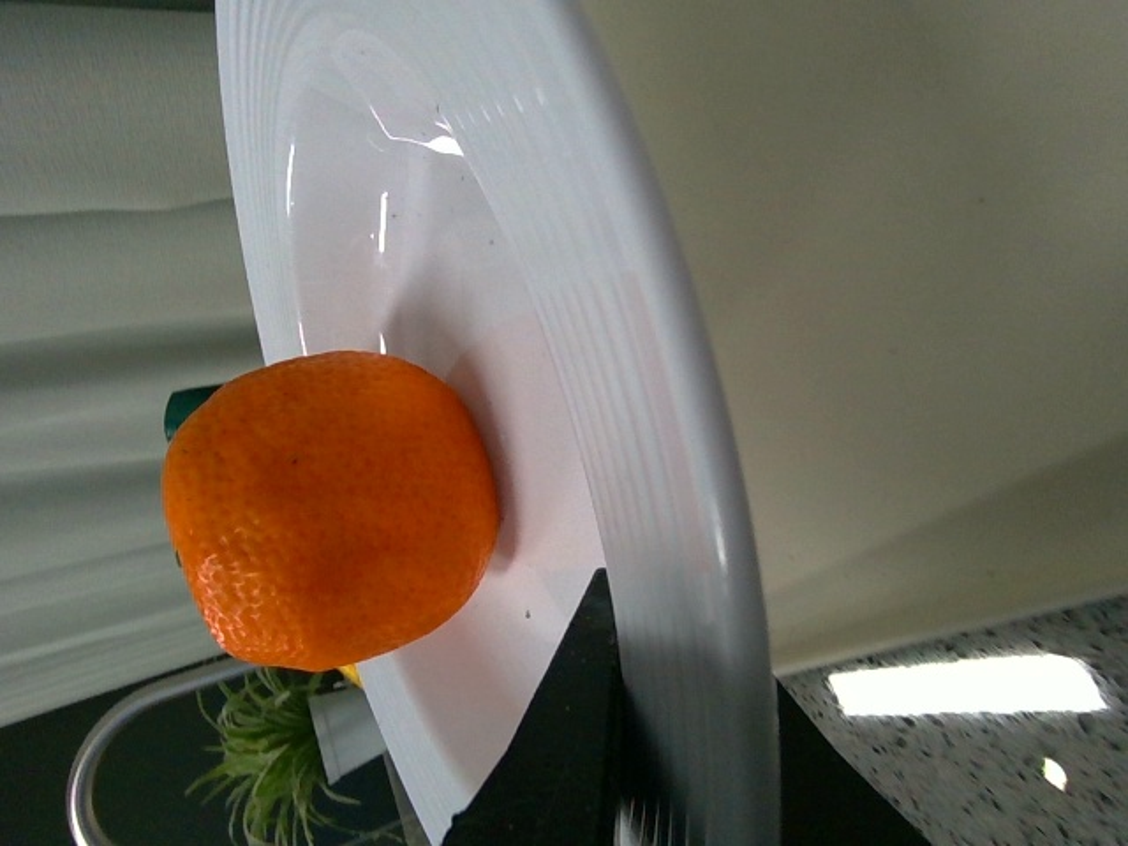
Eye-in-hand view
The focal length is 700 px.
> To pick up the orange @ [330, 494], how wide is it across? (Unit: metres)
Roughly 0.063 metres.
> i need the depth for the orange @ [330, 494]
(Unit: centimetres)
Estimated at 13.4 centimetres.
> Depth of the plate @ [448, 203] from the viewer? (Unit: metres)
0.143 metres or so.
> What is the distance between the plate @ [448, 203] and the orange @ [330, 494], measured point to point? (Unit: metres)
About 0.063 metres apart.
